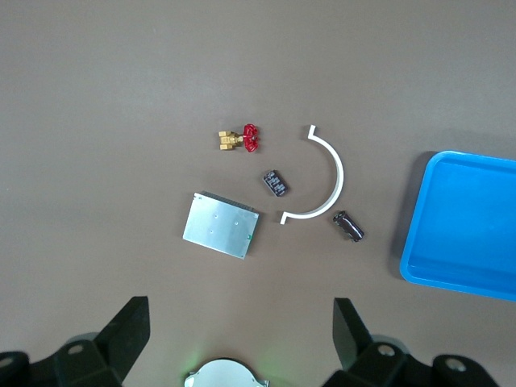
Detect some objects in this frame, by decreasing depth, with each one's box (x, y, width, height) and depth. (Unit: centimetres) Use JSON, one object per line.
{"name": "blue plastic tray", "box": [400, 151, 116, 150], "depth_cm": 61.5}
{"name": "silver metal box", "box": [183, 191, 76, 68], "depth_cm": 60.9}
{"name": "black capacitor", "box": [333, 211, 31, 31], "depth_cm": 60.3}
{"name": "black rectangular component", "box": [263, 170, 26, 27], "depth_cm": 59.6}
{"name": "white curved handle", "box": [281, 125, 63, 99], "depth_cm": 59.2}
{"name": "brass valve", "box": [218, 131, 25, 19], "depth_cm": 59.0}

